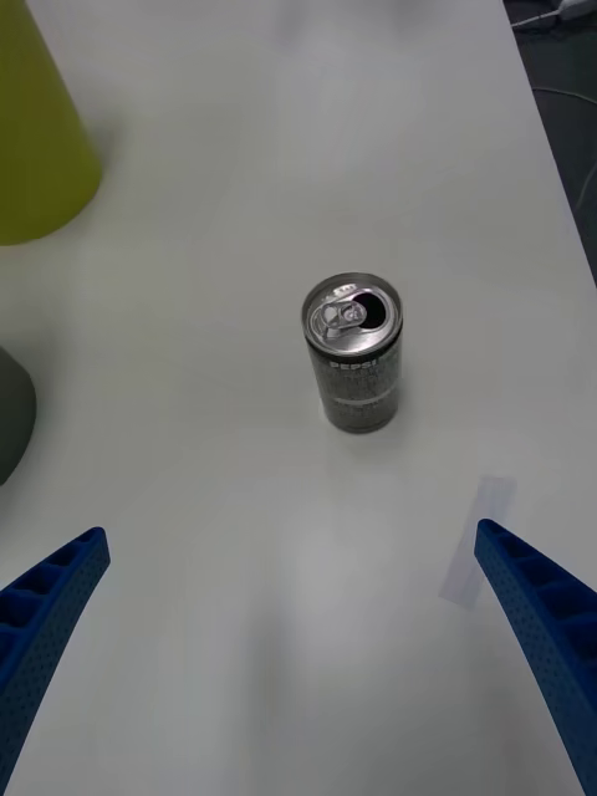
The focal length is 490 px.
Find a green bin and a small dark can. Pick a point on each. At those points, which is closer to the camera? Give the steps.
Green bin: at (37, 137), depth ≈ 41.7 cm
Small dark can: at (353, 357), depth ≈ 24.4 cm
Comparison: 24.4 < 41.7
Closer: small dark can
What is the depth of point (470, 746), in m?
0.246
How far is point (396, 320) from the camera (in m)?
0.247
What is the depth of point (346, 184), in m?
0.440
